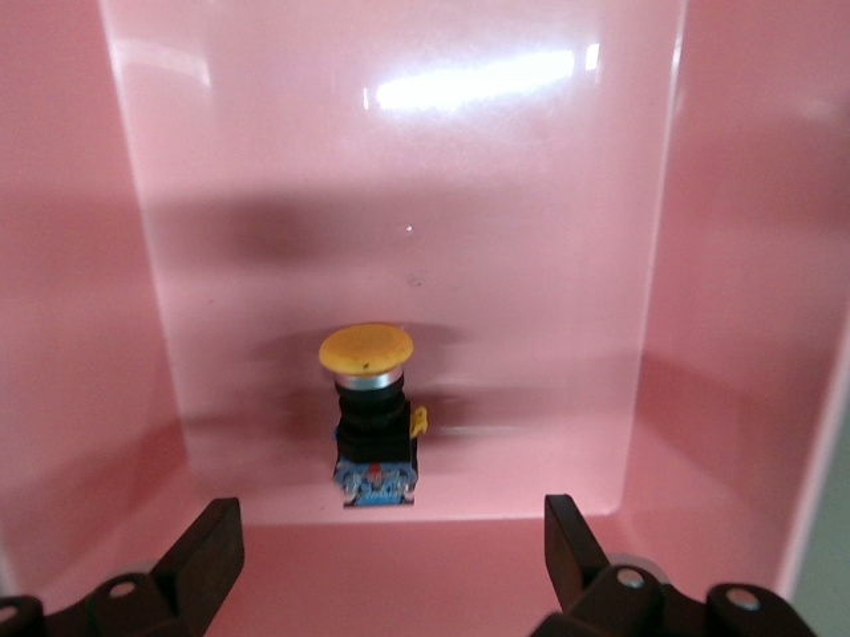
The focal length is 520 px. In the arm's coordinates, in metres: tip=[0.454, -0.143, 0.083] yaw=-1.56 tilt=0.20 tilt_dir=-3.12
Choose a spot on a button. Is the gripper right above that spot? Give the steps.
Button: pixel (371, 420)
Going straight down, the gripper lands at: (400, 413)
Offset right in the image ~ -0.013 m
Offset up in the image ~ 0.001 m
Image right, in the arm's axes = (cos(yaw), sin(yaw)) = (cos(-1.56), sin(-1.56)) = (0.011, -1.000)
Image up, in the arm's axes = (-sin(yaw), cos(yaw)) = (1.000, 0.011)
Move = offset right * image right + offset up * image up = -0.013 * (0.011, -1.000) + 0.001 * (1.000, 0.011) = (0.001, 0.013) m
Goal = tip + move = (0.454, -0.143) + (0.001, 0.013) = (0.455, -0.130) m
Length of the move = sqrt(0.001**2 + 0.013**2) = 0.013 m
Lined up (within 0.02 m)? 0.013 < 0.02, so yes
